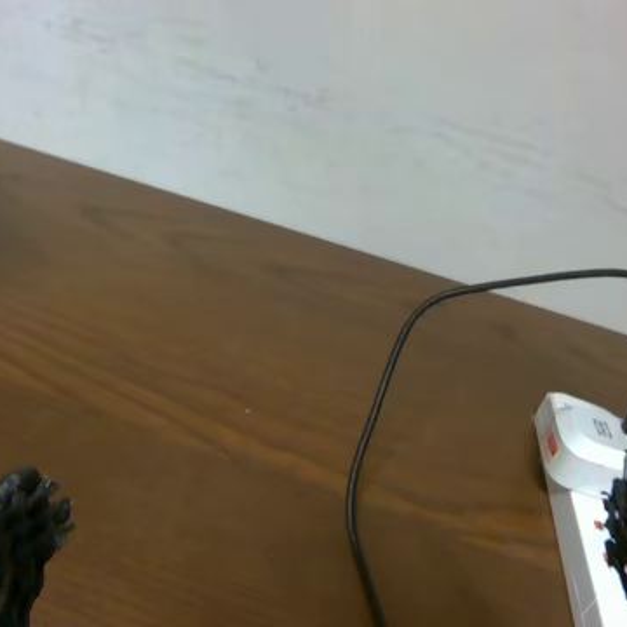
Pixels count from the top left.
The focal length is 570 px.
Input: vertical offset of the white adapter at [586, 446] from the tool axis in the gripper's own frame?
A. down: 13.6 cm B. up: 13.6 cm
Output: A
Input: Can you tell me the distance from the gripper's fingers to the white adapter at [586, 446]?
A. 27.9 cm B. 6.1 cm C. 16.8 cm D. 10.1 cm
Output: A
